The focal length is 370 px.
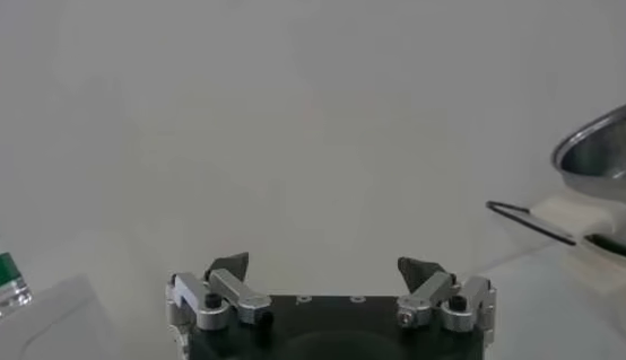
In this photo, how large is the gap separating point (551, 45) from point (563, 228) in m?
0.397

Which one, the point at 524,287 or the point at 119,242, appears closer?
the point at 524,287

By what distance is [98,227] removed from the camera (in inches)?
27.48

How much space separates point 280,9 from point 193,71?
0.182 m

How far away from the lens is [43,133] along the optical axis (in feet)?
2.196

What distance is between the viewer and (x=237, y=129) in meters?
0.649

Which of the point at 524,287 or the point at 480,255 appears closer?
the point at 524,287

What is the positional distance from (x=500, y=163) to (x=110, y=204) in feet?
2.314

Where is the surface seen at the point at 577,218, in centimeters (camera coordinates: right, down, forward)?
(23.3, 3.4, 33.0)

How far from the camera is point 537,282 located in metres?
0.594

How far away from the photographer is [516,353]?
1.575ft

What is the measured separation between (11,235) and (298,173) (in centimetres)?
58.0

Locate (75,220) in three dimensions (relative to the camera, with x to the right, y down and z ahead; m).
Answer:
(-0.456, 0.078, 0.698)

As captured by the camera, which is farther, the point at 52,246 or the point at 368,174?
the point at 52,246

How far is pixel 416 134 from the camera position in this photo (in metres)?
0.633

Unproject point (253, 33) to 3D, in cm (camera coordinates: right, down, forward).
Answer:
(-10.0, -24.7, 61.8)

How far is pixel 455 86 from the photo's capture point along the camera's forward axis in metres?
0.613

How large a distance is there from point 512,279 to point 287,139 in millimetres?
447

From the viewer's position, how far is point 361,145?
642 mm

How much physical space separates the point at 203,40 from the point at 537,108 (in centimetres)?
56.9

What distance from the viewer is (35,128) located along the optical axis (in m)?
0.668
